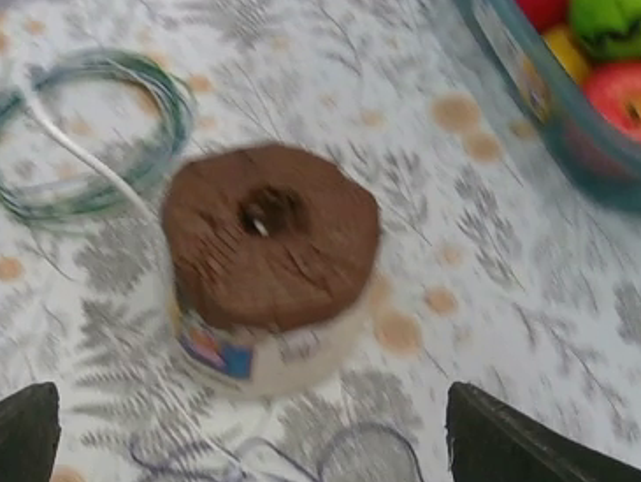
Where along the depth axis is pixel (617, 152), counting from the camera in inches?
17.6 inches
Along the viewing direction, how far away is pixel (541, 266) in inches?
19.4 inches
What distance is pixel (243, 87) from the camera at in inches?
23.1 inches
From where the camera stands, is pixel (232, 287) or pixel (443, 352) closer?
pixel (232, 287)
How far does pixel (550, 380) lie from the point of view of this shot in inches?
17.4 inches
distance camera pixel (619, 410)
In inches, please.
17.1 inches
